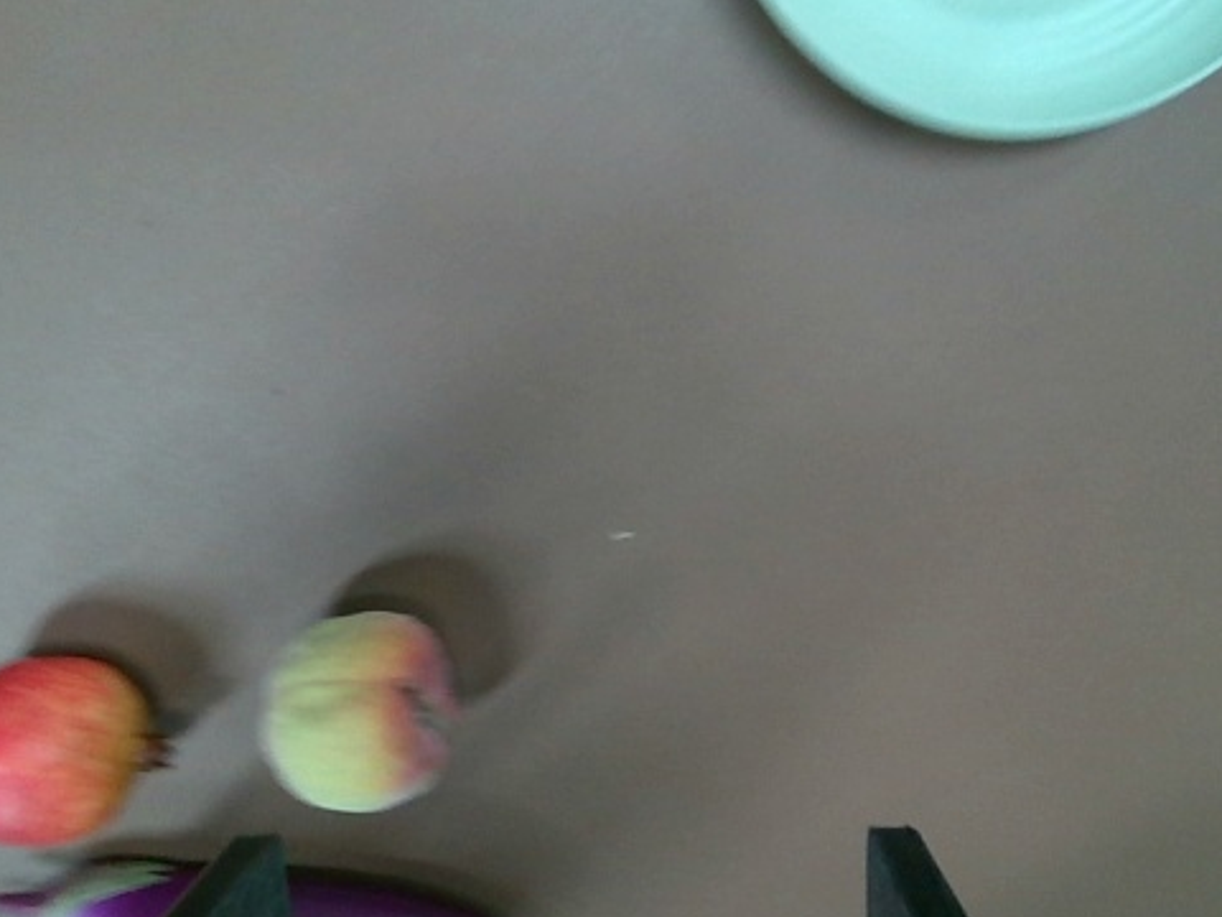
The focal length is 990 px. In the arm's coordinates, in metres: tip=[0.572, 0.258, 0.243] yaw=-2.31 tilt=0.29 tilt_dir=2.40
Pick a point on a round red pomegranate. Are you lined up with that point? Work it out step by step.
Round red pomegranate: pixel (39, 750)
Going straight down, the gripper lands at: (608, 395)
Offset right in the image ~ -0.217 m
Offset up in the image ~ -0.117 m
Image right, in the arm's axes = (cos(yaw), sin(yaw)) = (cos(-2.31), sin(-2.31)) = (-0.674, -0.739)
Image up, in the arm's axes = (-sin(yaw), cos(yaw)) = (0.739, -0.674)
Move = offset right * image right + offset up * image up = -0.217 * (-0.674, -0.739) + (-0.117) * (0.739, -0.674) = (0.060, 0.239) m
Goal = tip + move = (0.572, 0.258) + (0.060, 0.239) = (0.632, 0.497) m
Distance to move = sqrt(0.060**2 + 0.239**2) = 0.246 m
Lined up (within 0.02 m)? 0.246 >= 0.02, so no
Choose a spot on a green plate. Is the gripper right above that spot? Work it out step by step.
Green plate: pixel (996, 6)
Going straight down, the gripper lands at: (608, 395)
Offset right in the image ~ 0.134 m
Offset up in the image ~ 0.137 m
Image right, in the arm's axes = (cos(yaw), sin(yaw)) = (cos(-2.31), sin(-2.31)) = (-0.674, -0.739)
Image up, in the arm's axes = (-sin(yaw), cos(yaw)) = (0.739, -0.674)
Move = offset right * image right + offset up * image up = 0.134 * (-0.674, -0.739) + 0.137 * (0.739, -0.674) = (0.011, -0.191) m
Goal = tip + move = (0.572, 0.258) + (0.011, -0.191) = (0.583, 0.067) m
Distance to move = sqrt(0.011**2 + (-0.191)**2) = 0.191 m
Lined up (within 0.02 m)? 0.191 >= 0.02, so no
